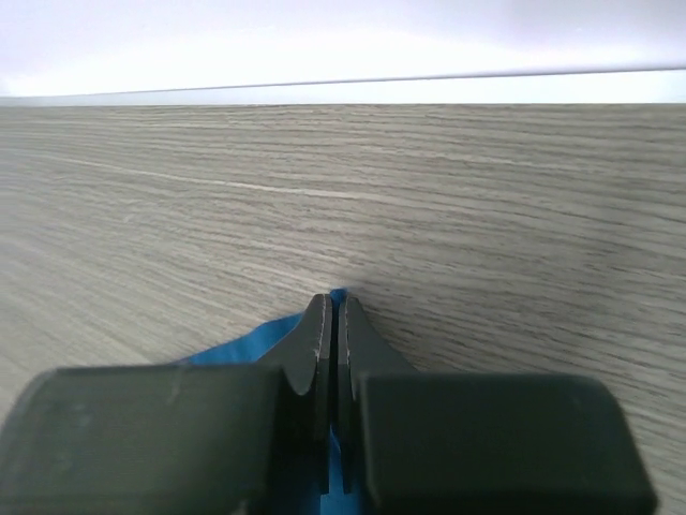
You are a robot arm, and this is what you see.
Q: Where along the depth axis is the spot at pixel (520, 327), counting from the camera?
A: ~11.8 centimeters
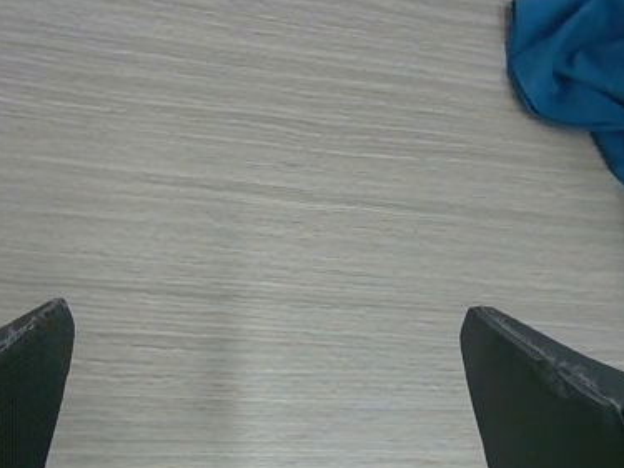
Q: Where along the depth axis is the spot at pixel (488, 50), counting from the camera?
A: ~46.7 centimeters
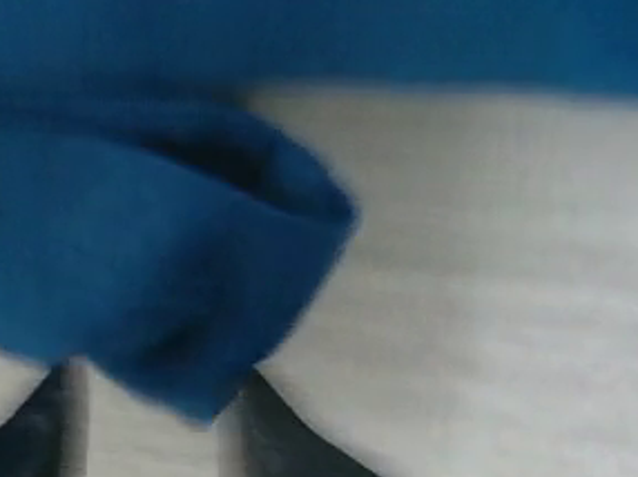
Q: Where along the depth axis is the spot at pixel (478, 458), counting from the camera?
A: ~16.8 centimeters
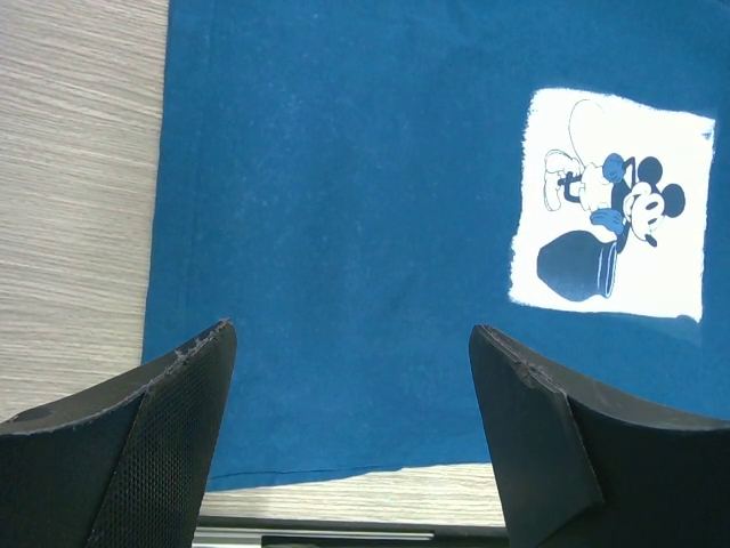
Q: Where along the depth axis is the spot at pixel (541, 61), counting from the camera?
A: ~34.9 centimeters
